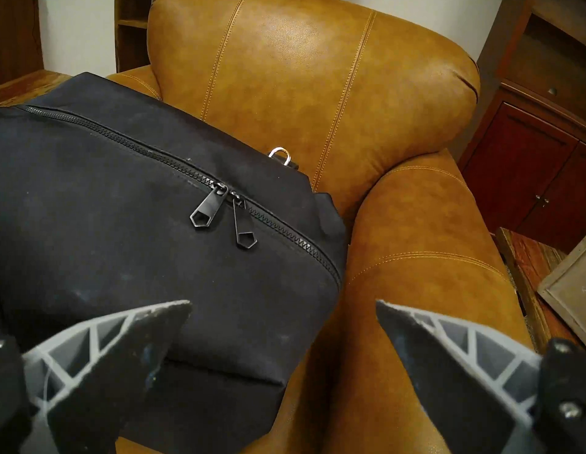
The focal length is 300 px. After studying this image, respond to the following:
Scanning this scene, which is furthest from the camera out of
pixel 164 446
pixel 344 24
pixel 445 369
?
pixel 344 24

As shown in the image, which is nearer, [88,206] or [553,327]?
[88,206]

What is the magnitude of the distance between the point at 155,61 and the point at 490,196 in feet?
4.80

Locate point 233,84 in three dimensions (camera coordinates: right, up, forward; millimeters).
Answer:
(-126, 304, 614)

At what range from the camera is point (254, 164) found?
275mm

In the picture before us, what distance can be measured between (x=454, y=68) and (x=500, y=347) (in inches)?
27.96

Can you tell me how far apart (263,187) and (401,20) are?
621 millimetres

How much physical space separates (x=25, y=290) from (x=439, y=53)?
2.504 ft

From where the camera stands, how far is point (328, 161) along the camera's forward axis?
0.63 m

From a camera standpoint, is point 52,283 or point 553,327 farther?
point 553,327

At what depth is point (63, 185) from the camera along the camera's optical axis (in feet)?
0.59

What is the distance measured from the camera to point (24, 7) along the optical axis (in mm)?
1507

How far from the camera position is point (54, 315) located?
15.0 centimetres

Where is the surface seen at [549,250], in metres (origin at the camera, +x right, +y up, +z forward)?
(0.595, -0.055, 0.621)

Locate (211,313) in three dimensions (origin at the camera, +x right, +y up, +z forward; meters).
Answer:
(-0.046, -0.049, 0.166)

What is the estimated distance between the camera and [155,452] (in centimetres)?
29.4

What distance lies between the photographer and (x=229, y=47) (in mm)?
604

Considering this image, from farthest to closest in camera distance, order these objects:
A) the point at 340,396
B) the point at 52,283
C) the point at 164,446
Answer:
the point at 340,396 → the point at 164,446 → the point at 52,283

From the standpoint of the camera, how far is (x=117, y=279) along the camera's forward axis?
0.520ft

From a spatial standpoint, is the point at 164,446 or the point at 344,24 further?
the point at 344,24

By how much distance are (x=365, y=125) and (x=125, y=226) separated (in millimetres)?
543

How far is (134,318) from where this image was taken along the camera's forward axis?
8.3 centimetres
